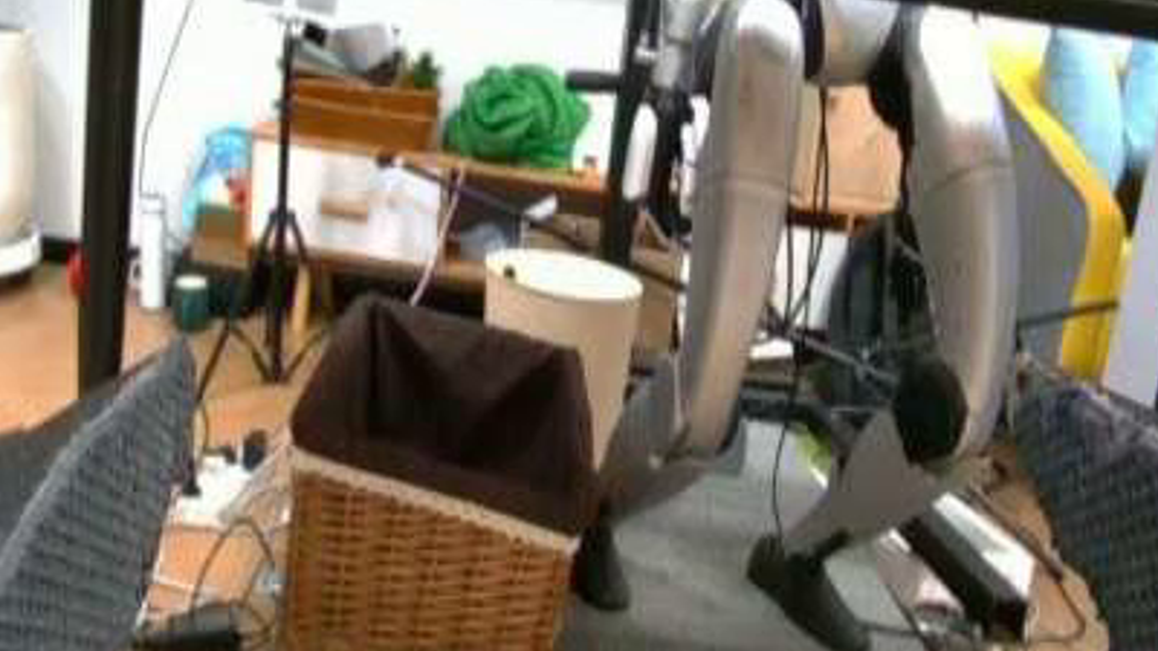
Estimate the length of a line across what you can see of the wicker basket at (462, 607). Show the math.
True span ≈ 28.6 cm
Edges: (291, 550), (555, 638)
Apparent span = √((555 − 291)² + (638 − 550)²) = 278 px
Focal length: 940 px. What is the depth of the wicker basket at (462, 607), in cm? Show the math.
Distance = focal length × true span ÷ apparent span = 940 × 28.6 ÷ 278 = 96.7 cm
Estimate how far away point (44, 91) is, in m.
2.531
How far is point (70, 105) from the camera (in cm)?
254.2
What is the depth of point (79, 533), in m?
0.088
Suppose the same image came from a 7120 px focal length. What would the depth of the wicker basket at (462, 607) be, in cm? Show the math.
Distance = focal length × true span ÷ apparent span = 7120 × 28.6 ÷ 278 = 732.5 cm
